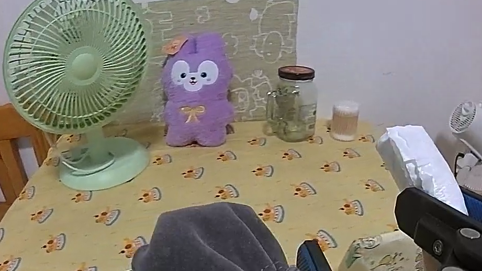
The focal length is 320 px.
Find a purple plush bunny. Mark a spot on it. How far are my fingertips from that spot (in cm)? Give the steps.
Where the fingertips would meet: at (232, 245), depth ≈ 13.1 cm
Purple plush bunny: at (198, 97), depth ≈ 58.5 cm
Forward = object depth - fingertip depth = 58.5 - 13.1 = 45.4 cm
Right of the fingertips ≈ -6.4 cm
Down from the fingertips ≈ -15.4 cm
Straight-line distance = √(forward² + right² + down²) = √(45.4² + (-6.4)² + (-15.4)²) = 48.4 cm
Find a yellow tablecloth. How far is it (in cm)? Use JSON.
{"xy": [208, 183], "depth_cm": 50.8}
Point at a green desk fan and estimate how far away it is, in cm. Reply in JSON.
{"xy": [77, 88], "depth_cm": 37.8}
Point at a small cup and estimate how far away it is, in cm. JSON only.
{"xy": [345, 121], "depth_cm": 61.8}
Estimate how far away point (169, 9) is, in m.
0.596
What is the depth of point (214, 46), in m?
0.605
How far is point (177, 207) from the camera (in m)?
0.454
